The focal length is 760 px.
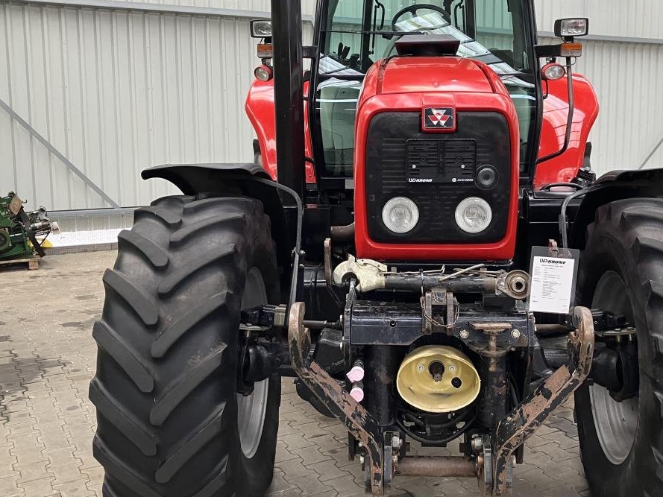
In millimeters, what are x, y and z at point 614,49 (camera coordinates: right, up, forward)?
(4572, 3220, 11809)

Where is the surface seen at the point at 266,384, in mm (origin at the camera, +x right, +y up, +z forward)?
(-255, -540, 3066)

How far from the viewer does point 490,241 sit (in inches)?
100

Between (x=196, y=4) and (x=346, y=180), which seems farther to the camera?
(x=196, y=4)

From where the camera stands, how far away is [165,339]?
2.28m

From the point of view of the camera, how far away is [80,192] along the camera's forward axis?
8.82 metres

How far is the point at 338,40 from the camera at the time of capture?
3.65 metres

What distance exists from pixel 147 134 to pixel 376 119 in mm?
6977

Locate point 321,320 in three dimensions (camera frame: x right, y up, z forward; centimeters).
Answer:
(-4, -30, 323)

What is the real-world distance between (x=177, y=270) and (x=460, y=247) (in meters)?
0.93

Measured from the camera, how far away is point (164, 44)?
8.94 m

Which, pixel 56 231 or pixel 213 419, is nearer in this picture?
pixel 213 419

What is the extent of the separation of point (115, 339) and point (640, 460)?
1618 mm

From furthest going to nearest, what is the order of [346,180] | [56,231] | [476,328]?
[56,231], [346,180], [476,328]

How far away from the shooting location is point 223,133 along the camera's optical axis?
31.1 feet

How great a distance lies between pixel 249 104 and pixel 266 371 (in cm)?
270

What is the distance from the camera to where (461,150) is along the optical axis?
8.18ft

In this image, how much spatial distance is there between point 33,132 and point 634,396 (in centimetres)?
751

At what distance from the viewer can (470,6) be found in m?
3.68

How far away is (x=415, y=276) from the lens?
243cm

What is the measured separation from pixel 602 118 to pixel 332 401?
429 inches

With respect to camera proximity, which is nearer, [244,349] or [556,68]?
[244,349]

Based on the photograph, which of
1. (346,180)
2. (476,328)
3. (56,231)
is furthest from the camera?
(56,231)
